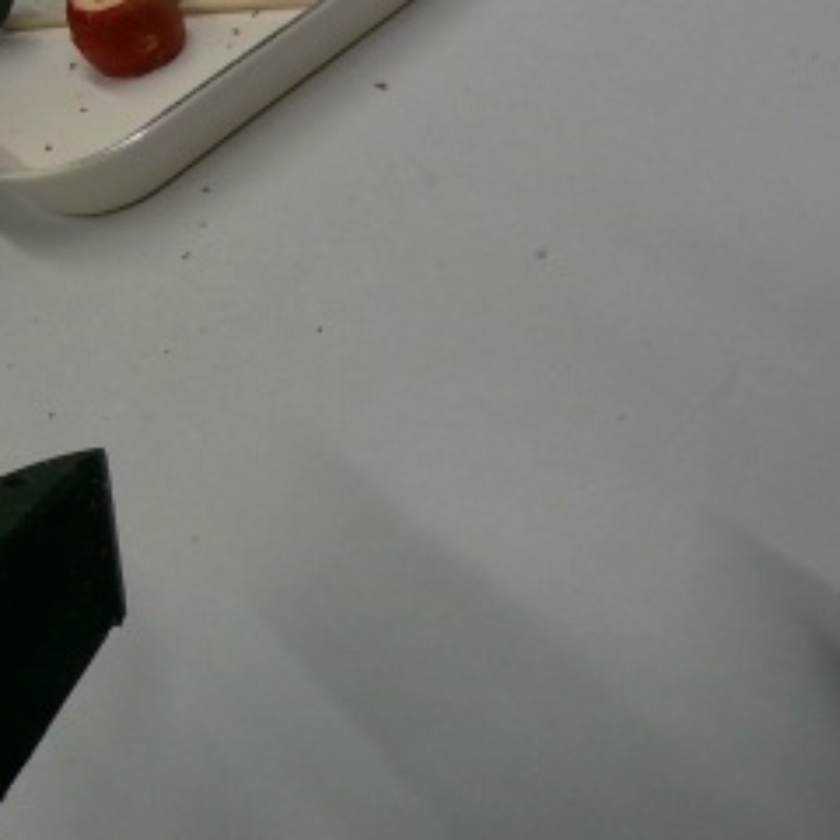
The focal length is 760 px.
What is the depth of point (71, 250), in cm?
17.6
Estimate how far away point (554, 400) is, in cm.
13.2
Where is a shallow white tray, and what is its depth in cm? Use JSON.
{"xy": [61, 134], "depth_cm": 19.6}
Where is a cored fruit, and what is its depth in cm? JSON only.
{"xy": [117, 50], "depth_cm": 19.6}
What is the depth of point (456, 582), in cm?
11.7
